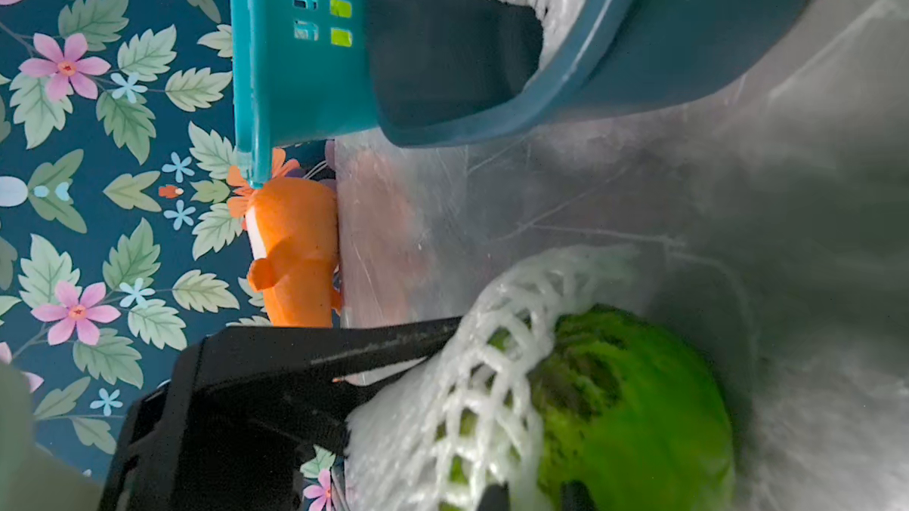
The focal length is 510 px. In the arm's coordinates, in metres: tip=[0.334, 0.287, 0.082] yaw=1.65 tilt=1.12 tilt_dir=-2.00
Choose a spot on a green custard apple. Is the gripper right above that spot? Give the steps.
Green custard apple: pixel (642, 445)
Where the gripper would land: (536, 506)
Error right in the image ≈ 0.004 m
Error up in the image ≈ 0.007 m
Image right, in the arm's axes = (cos(yaw), sin(yaw)) = (cos(1.65), sin(1.65)) = (-0.079, 0.997)
Image up, in the arm's axes = (-sin(yaw), cos(yaw)) = (-0.997, -0.079)
Move = error right * image right + error up * image up = 0.004 * (-0.079, 0.997) + 0.007 * (-0.997, -0.079) = (-0.007, 0.003) m
Goal = tip + move = (0.334, 0.287) + (-0.007, 0.003) = (0.327, 0.290) m
Length of the move = sqrt((-0.007)^2 + 0.003^2) = 0.008 m
Lined up (within 0.02 m)? 0.008 < 0.02, so yes
